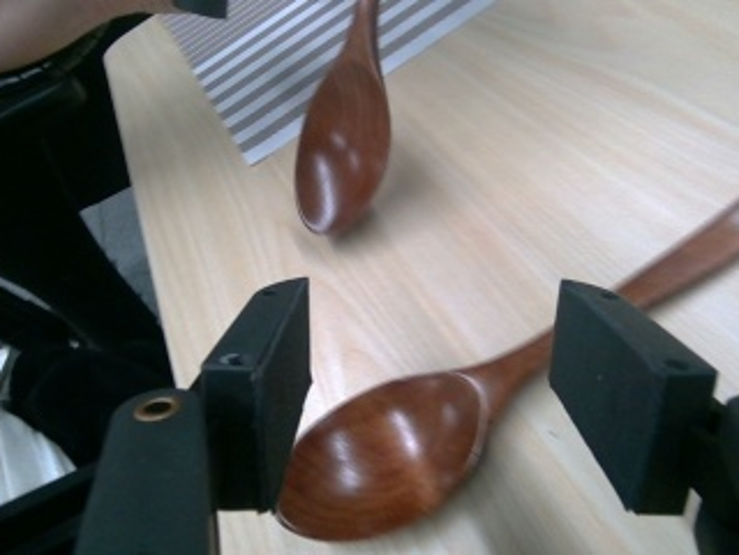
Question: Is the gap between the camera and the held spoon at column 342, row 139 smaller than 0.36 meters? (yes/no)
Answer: yes

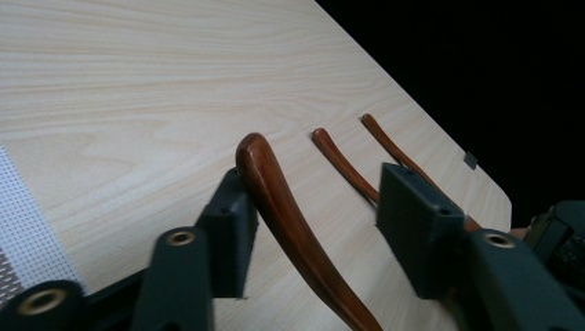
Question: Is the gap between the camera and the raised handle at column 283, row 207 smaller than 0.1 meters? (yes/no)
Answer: yes

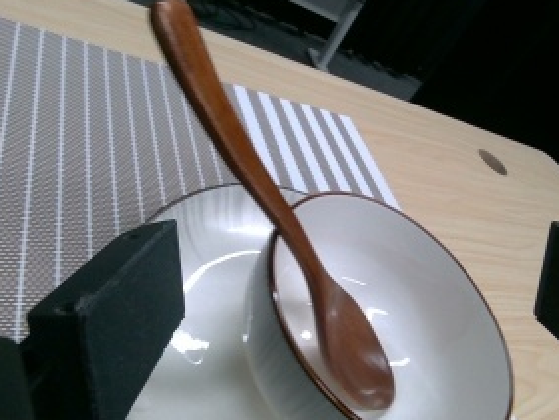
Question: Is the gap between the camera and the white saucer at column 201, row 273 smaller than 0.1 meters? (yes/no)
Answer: no

